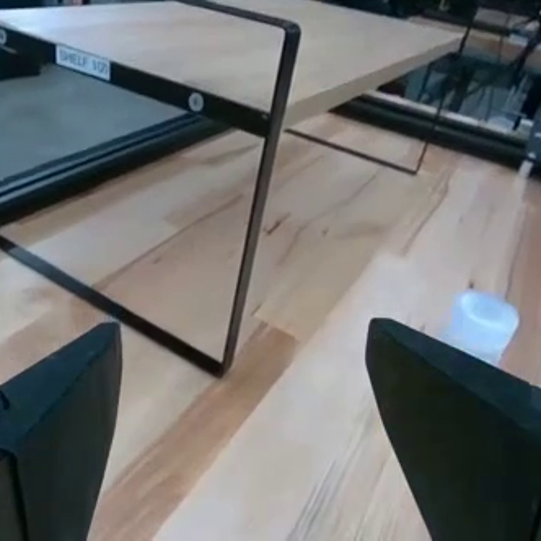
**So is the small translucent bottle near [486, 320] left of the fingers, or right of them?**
right

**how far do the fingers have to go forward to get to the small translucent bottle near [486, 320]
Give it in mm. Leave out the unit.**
141

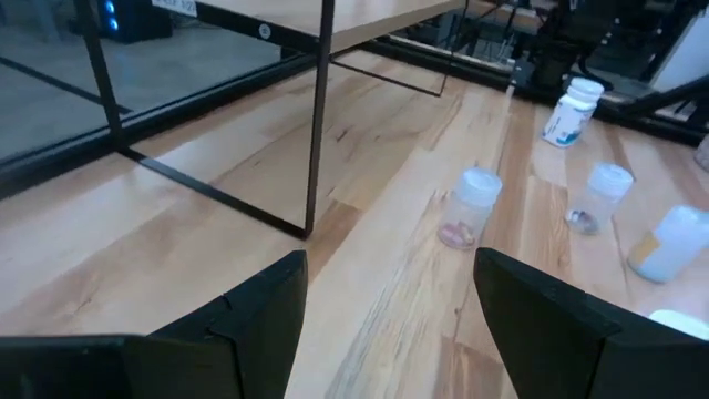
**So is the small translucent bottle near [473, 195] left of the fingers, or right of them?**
right

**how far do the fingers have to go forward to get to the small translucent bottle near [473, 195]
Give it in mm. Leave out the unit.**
159

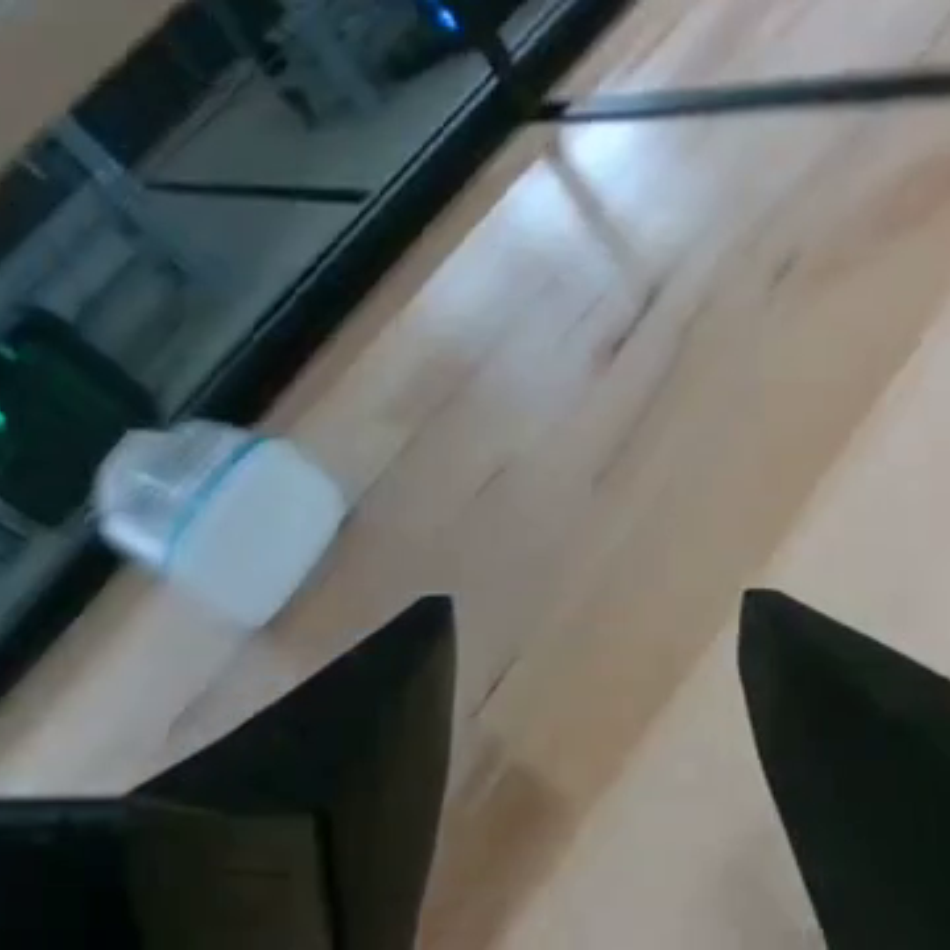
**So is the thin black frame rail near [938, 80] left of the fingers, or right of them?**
right

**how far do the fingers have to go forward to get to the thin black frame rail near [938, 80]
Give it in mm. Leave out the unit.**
171

